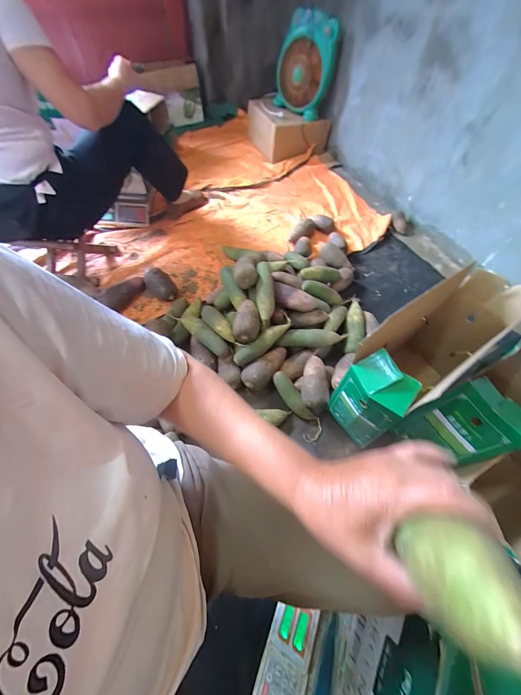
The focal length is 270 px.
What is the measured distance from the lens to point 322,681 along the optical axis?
0.48m

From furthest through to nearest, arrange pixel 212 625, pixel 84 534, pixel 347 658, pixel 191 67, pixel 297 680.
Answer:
pixel 191 67 > pixel 212 625 > pixel 297 680 > pixel 347 658 > pixel 84 534

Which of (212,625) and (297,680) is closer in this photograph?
(297,680)

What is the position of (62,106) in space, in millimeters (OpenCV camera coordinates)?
(-489, -593, 656)

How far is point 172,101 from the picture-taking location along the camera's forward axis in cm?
127.8

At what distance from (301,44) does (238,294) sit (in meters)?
1.21

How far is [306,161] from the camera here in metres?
1.43

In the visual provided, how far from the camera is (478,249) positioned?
1019 millimetres

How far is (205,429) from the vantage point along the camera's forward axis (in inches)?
11.02

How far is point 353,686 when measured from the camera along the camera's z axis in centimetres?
35.2

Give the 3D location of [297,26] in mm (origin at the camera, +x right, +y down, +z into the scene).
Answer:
(153, -1352, 1126)

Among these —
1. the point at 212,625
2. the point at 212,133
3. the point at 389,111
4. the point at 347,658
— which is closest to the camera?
the point at 347,658

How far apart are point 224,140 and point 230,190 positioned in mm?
403

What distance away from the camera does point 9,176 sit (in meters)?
0.61

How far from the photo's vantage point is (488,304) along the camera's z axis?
1.963 feet

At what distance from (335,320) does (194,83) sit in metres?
1.39

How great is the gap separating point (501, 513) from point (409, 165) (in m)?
1.34

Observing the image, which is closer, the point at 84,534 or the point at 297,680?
the point at 84,534

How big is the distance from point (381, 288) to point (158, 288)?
33.30 inches

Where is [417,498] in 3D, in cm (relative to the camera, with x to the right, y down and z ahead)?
(10.5, 10.1, 17.9)

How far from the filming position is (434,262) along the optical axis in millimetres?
1171

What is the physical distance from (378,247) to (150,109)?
107.9 centimetres

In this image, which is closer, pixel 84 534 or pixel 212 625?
pixel 84 534
